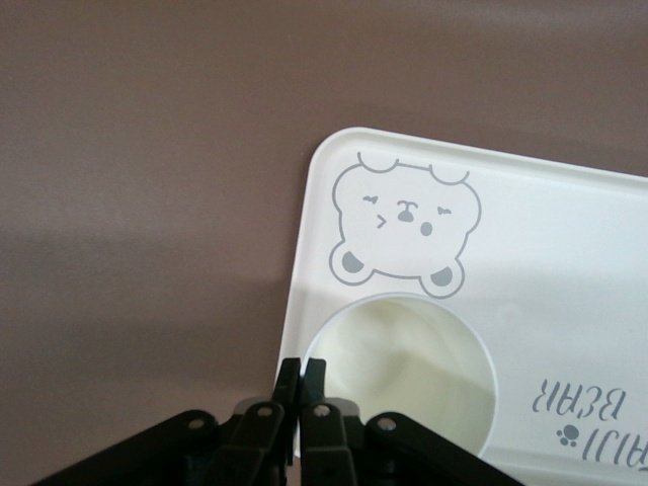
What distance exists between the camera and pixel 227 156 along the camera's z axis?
0.266 m

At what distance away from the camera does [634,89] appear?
278 millimetres

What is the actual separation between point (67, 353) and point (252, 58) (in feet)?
0.772

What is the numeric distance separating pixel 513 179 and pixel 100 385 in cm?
31.5

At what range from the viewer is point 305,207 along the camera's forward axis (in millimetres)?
258

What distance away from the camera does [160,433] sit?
10.6 centimetres

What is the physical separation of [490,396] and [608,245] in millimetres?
179

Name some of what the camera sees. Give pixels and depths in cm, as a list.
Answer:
- cup [405,371]: 22.1 cm

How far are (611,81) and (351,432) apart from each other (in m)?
0.308

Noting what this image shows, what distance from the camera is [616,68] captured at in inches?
10.95

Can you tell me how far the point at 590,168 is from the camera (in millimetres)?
267

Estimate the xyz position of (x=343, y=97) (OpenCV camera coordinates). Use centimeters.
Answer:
(1.1, -10.3, 27.0)

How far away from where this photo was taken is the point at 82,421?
0.853 ft

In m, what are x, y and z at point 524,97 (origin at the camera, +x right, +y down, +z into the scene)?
(0.140, -0.106, 0.275)

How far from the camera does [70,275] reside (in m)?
0.261
